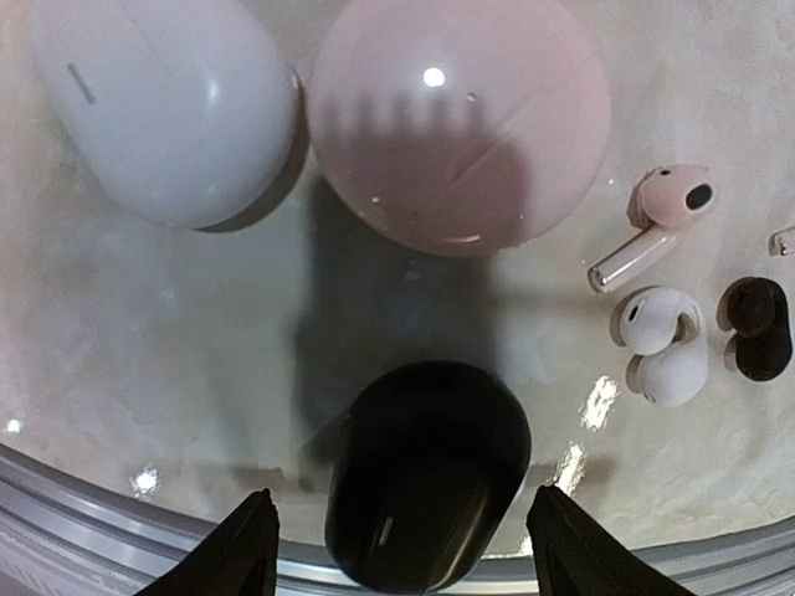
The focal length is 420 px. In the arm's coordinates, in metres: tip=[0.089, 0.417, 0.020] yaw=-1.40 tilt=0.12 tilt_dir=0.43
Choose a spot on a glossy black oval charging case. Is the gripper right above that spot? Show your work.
Glossy black oval charging case: at (435, 456)
Going straight down, the gripper lands at: (404, 514)
Offset right in the picture ≈ 0.006 m
Offset up in the picture ≈ 0.026 m
Picture right, in the arm's axes = (cos(yaw), sin(yaw)) = (cos(-1.40), sin(-1.40)) = (0.170, -0.985)
Picture up, in the arm's axes = (-sin(yaw), cos(yaw)) = (0.985, 0.170)
Move = offset right · picture right + offset up · picture up = 0.006 · (0.170, -0.985) + 0.026 · (0.985, 0.170) = (0.027, -0.001) m
Goal = tip + move = (0.089, 0.417) + (0.027, -0.001) = (0.116, 0.416) m
Length of the move = √(0.027² + (-0.001)²) = 0.027 m
Lined up (within 0.02 m)? 0.027 ≥ 0.02, so no
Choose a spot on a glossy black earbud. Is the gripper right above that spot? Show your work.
Glossy black earbud: at (758, 311)
Going straight down, the gripper lands at: (404, 514)
Offset right in the picture ≈ 0.088 m
Offset up in the picture ≈ 0.050 m
Picture right, in the arm's axes = (cos(yaw), sin(yaw)) = (cos(-1.40), sin(-1.40)) = (0.170, -0.985)
Picture up, in the arm's axes = (-sin(yaw), cos(yaw)) = (0.985, 0.170)
Move = offset right · picture right + offset up · picture up = 0.088 · (0.170, -0.985) + 0.050 · (0.985, 0.170) = (0.064, -0.078) m
Goal = tip + move = (0.089, 0.417) + (0.064, -0.078) = (0.153, 0.339) m
Length of the move = √(0.064² + (-0.078)²) = 0.101 m
Lined up (within 0.02 m)? 0.101 ≥ 0.02, so no
